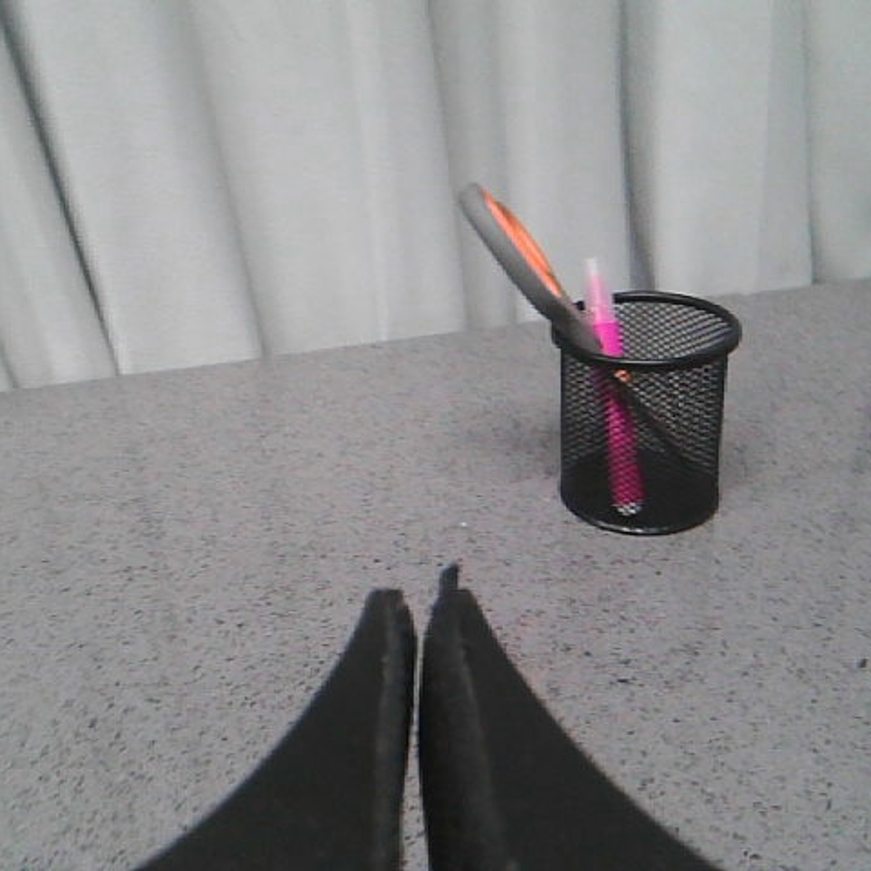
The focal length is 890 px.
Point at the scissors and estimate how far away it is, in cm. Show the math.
Pixel: (501, 231)
Edge pixels: (467, 185), (592, 352)
Size in pixels = √((592 - 467)² + (352 - 185)²) = 209 px
Real size ≈ 9.7 cm
Depth = focal length · real size / size in pixels = 890 · 9.7 / 209 = 41.3 cm
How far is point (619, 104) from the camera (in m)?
0.651
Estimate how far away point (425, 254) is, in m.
0.646
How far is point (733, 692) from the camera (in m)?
0.346
